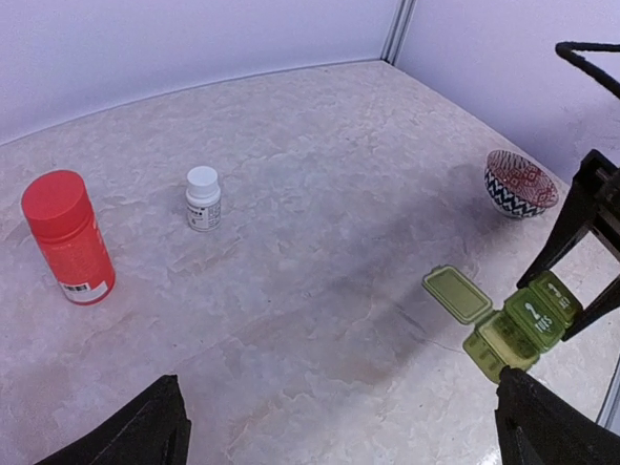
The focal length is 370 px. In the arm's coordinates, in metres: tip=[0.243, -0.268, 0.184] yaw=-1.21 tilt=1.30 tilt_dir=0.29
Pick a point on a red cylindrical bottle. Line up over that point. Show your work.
Red cylindrical bottle: pixel (56, 202)
Going straight down, the gripper lands: below the picture
Offset right in the picture ≈ -0.176 m
Offset up in the picture ≈ 0.121 m
Picture right, in the arm's axes = (cos(yaw), sin(yaw)) = (cos(-1.21), sin(-1.21)) = (0.353, -0.936)
Picture up, in the arm's axes = (-sin(yaw), cos(yaw)) = (0.936, 0.353)
Move = offset right · picture right + offset up · picture up = -0.176 · (0.353, -0.936) + 0.121 · (0.936, 0.353) = (0.051, 0.207) m
Target = tip + move = (0.243, -0.268) + (0.051, 0.207) = (0.294, -0.061) m
Length of the move = √(0.051² + 0.207²) = 0.213 m
Lined up already (within 0.02 m)? 0.213 ≥ 0.02, so no
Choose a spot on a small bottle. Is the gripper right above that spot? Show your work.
Small bottle: pixel (203, 192)
Going straight down, the gripper lands: below the picture
Offset right in the picture ≈ -0.091 m
Offset up in the picture ≈ 0.214 m
Picture right, in the arm's axes = (cos(yaw), sin(yaw)) = (cos(-1.21), sin(-1.21)) = (0.353, -0.936)
Picture up, in the arm's axes = (-sin(yaw), cos(yaw)) = (0.936, 0.353)
Move = offset right · picture right + offset up · picture up = -0.091 · (0.353, -0.936) + 0.214 · (0.936, 0.353) = (0.168, 0.161) m
Target = tip + move = (0.243, -0.268) + (0.168, 0.161) = (0.411, -0.107) m
Length of the move = √(0.168² + 0.161²) = 0.233 m
Lined up (within 0.02 m)? 0.233 ≥ 0.02, so no
